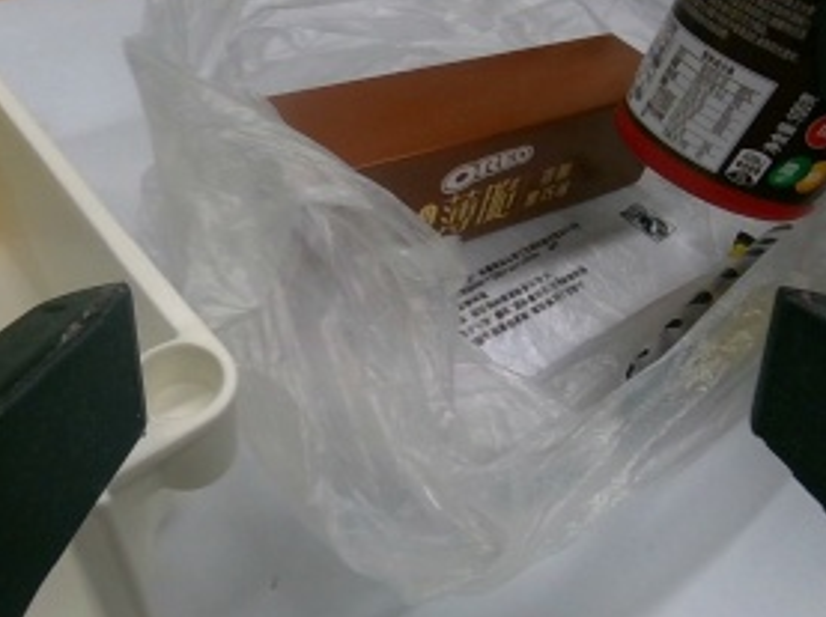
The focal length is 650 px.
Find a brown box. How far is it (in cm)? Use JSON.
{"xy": [478, 135], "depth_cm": 22.6}
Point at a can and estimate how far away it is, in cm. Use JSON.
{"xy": [729, 123], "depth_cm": 16.8}
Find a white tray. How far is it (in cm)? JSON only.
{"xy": [43, 245], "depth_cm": 17.9}
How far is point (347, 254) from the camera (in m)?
0.149
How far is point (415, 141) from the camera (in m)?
0.217
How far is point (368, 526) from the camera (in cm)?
13.5
